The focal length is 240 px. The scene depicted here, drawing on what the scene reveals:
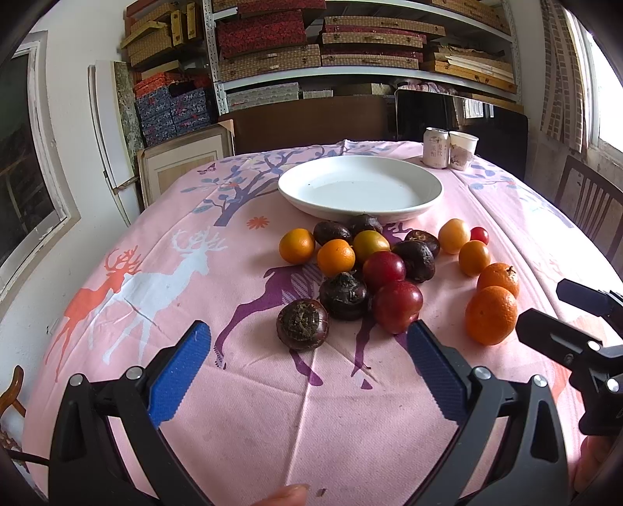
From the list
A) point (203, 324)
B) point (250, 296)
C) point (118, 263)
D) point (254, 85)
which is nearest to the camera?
point (203, 324)

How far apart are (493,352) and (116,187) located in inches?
63.41

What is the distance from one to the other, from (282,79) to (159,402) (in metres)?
1.396

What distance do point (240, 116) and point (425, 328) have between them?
1331 mm

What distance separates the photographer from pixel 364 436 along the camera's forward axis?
0.115 metres

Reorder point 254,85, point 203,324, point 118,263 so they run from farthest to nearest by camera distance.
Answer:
point 254,85 > point 118,263 > point 203,324

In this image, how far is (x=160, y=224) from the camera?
361 mm

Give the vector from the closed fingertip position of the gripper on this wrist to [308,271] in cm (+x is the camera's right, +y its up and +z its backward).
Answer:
(0.1, 2.0, -11.6)

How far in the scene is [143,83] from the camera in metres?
0.940

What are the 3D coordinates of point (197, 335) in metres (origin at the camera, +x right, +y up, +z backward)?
(-0.050, -0.036, -0.097)

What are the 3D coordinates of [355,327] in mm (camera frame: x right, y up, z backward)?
(38, -57, -186)

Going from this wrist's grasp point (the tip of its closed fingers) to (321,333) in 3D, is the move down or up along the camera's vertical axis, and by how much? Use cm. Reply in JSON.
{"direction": "down", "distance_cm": 2.1}

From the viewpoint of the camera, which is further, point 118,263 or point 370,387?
point 118,263

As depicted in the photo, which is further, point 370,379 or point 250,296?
point 250,296

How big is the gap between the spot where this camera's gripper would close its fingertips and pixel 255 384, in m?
0.073

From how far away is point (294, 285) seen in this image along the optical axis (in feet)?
0.761

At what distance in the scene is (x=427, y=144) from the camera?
1.482 ft

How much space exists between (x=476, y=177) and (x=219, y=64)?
127.7 centimetres

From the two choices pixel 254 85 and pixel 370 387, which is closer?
pixel 370 387

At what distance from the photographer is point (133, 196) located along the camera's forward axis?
1173 mm

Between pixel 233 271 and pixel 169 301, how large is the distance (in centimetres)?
7.9

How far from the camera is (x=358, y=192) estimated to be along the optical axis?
368mm

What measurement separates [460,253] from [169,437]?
305 mm

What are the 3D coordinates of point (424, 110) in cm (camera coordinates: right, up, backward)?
(62.7, 78.7, -100.4)

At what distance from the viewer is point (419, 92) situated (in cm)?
90.8

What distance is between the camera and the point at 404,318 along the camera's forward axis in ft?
0.515

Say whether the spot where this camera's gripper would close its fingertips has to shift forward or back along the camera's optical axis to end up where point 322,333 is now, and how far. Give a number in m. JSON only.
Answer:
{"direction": "forward", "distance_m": 0.037}
